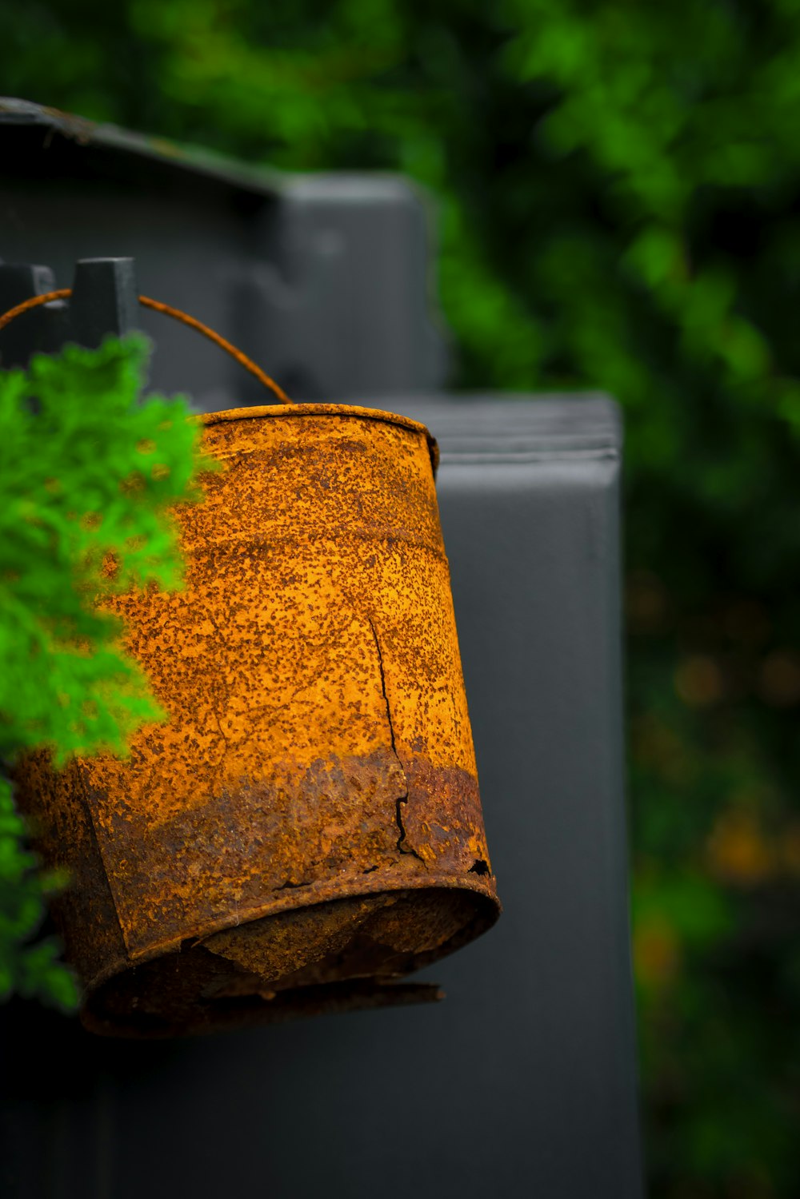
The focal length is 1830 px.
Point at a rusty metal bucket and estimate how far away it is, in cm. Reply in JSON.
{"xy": [282, 750], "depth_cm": 65.3}
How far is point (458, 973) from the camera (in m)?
0.828
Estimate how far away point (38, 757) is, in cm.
68.5
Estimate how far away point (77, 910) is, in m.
0.672
